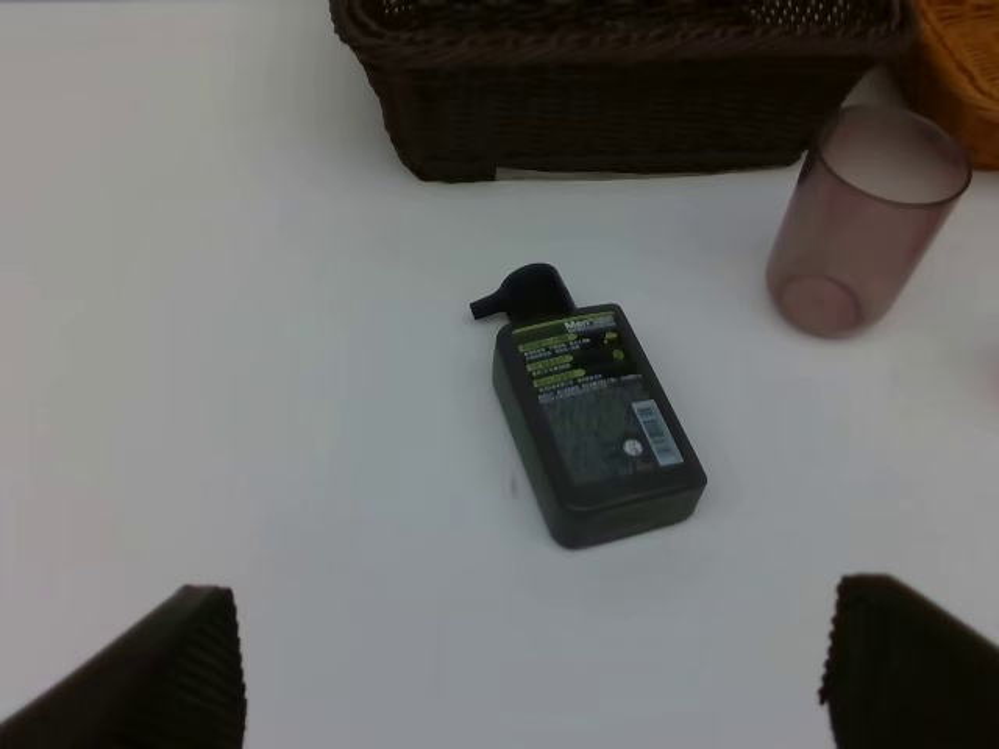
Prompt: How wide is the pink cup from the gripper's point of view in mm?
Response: Something like 65 mm.

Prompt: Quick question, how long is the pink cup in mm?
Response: It comes to about 113 mm.

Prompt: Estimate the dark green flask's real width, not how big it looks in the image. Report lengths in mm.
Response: I'd say 67 mm.

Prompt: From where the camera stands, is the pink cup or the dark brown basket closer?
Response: Pretty sure it's the pink cup.

